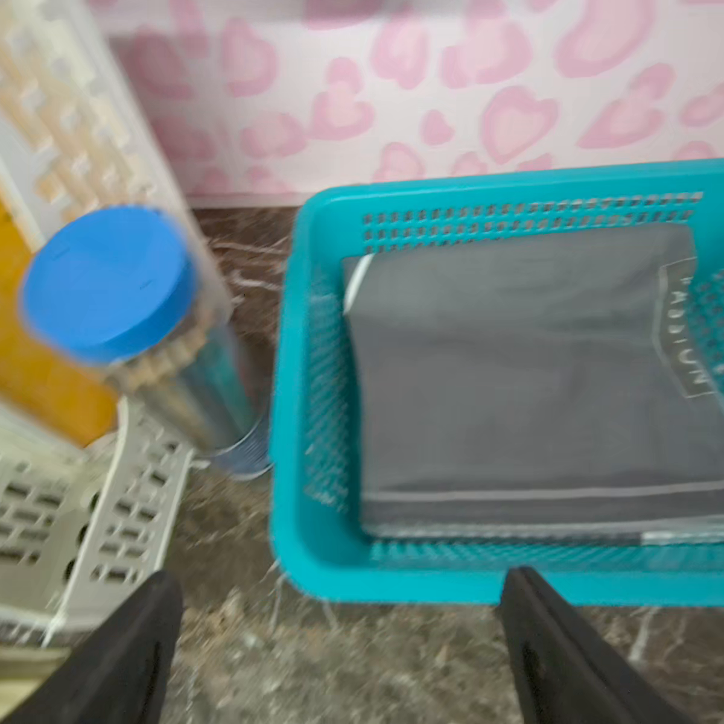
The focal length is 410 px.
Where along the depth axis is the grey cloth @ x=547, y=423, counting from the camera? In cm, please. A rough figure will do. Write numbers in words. Twenty-eight centimetres
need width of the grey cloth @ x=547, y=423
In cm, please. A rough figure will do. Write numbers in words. Twenty-four centimetres
